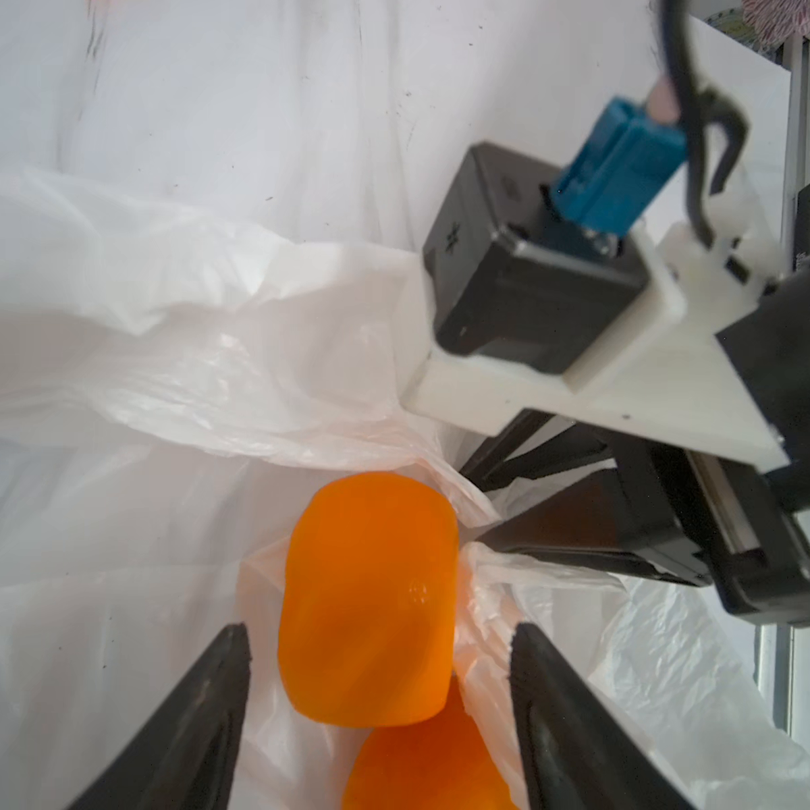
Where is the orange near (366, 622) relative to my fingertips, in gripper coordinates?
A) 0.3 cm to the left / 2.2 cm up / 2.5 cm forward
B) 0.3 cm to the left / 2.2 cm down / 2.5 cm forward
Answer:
B
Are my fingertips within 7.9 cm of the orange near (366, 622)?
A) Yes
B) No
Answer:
A
